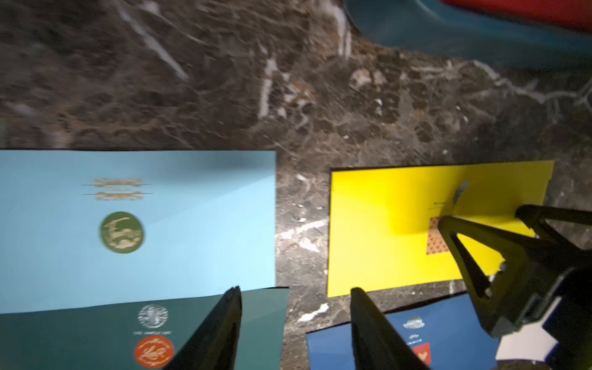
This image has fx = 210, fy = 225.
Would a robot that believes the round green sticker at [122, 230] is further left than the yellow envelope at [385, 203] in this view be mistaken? no
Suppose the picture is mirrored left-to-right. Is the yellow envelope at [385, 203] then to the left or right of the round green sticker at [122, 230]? left
